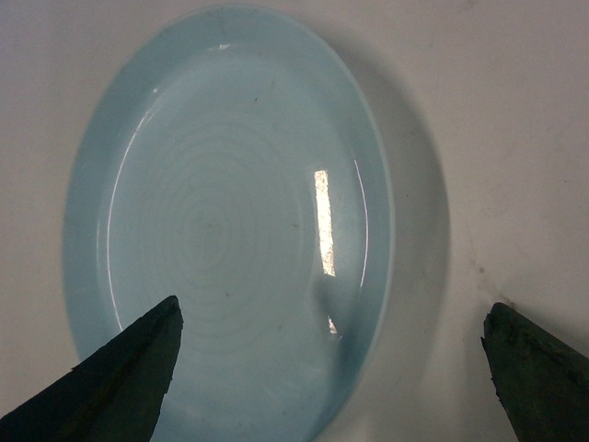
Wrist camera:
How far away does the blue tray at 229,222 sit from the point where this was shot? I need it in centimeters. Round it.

about 16cm

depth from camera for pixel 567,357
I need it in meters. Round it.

about 0.08m

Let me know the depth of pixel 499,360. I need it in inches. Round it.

about 4in

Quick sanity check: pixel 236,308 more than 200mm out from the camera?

no

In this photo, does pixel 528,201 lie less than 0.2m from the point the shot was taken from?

yes

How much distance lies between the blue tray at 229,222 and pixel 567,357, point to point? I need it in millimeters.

about 120mm

